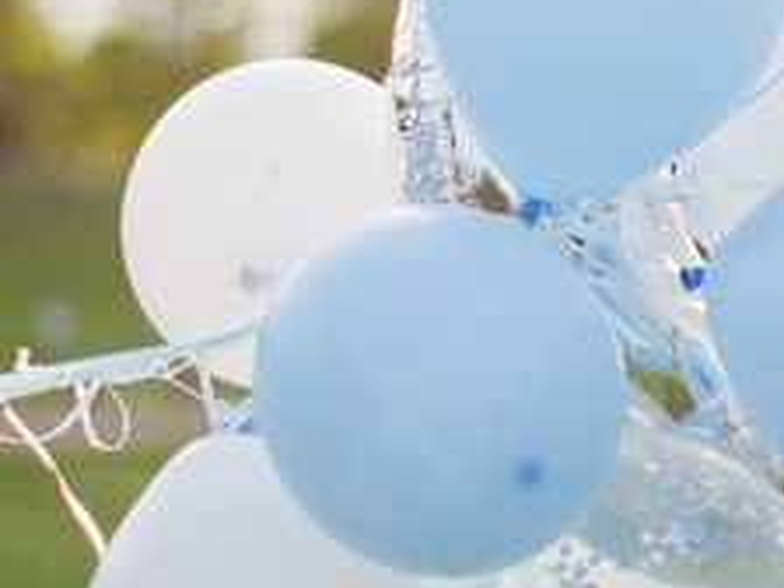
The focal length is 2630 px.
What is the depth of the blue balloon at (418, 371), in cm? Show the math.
Opposite edges: (252, 392), (628, 392)
Physical size ~ 18.5 cm
Size in the image = 628 - 252 = 376 px
Distance = focal length * physical size / size in the image = 2630 * 18.5 / 376 = 129.4 cm
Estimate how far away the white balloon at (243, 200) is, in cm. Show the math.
Opposite edges: (252, 63), (252, 328)
Physical size ~ 18.4 cm
Size in the image = 328 - 63 = 265 px
Distance = focal length * physical size / size in the image = 2630 * 18.4 / 265 = 182.6 cm
